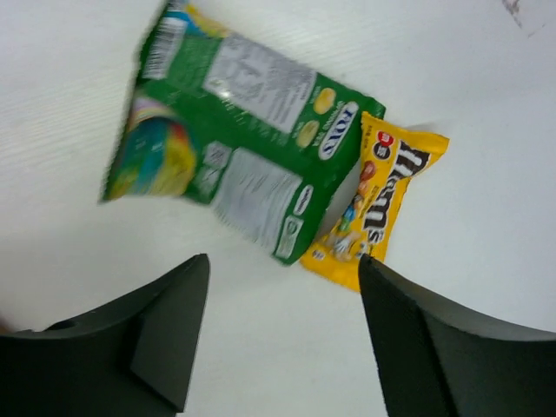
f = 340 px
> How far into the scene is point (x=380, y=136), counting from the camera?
23.2 centimetres
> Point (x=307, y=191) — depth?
23.7 centimetres
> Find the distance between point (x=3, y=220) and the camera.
25.2 centimetres
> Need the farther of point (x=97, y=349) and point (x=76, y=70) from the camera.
point (x=76, y=70)
